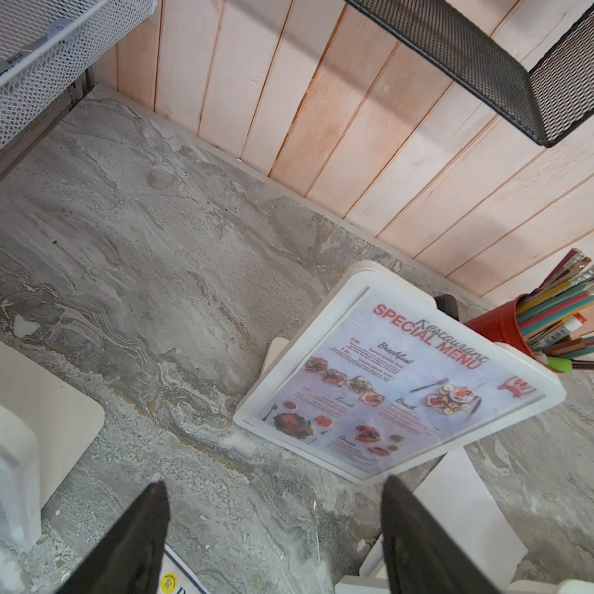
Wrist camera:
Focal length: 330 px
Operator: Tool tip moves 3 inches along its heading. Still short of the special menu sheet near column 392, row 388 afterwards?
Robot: yes
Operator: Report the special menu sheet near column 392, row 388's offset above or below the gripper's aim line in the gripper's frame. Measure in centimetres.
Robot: 7.8 down
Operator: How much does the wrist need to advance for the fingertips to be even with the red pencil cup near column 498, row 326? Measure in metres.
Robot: 0.280
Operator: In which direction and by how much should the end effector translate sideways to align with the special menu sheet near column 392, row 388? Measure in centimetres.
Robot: 8.9 right
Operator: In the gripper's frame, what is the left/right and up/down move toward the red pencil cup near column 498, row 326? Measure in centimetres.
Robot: 26.8 right, 11.5 down
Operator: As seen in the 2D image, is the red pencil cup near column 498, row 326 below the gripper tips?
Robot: no
